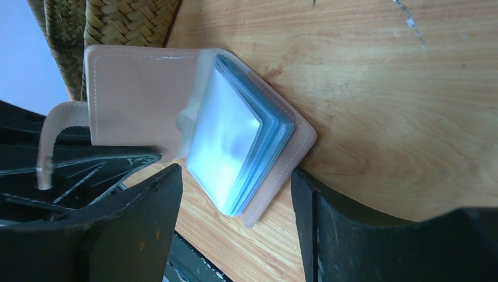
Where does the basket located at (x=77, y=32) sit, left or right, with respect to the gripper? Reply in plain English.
To reach the basket located at (x=77, y=32), the hand has to go left.
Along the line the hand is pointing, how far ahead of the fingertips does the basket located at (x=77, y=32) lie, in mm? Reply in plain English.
To be level with the basket located at (x=77, y=32), the gripper must still advance 167 millimetres.
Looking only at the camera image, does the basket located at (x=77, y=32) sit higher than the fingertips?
Yes.
